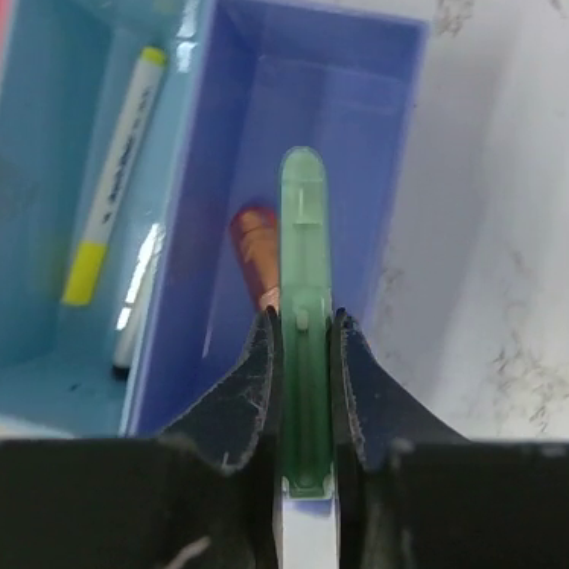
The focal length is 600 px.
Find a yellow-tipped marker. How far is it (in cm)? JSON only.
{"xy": [114, 168], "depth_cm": 28.1}
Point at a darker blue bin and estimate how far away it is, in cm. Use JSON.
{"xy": [338, 76], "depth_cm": 26.5}
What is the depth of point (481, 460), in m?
0.033
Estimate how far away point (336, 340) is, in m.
0.122
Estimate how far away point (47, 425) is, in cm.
22.1
